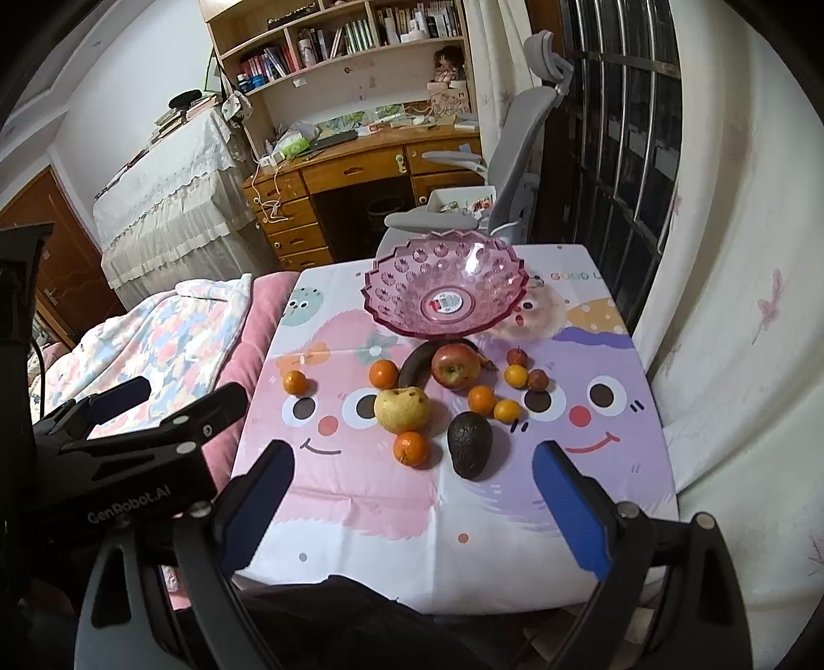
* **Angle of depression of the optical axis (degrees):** 48
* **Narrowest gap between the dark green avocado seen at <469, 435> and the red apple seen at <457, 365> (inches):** 2.0
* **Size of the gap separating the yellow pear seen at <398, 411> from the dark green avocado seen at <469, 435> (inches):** 1.3
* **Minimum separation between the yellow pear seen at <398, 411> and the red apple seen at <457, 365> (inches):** 1.3
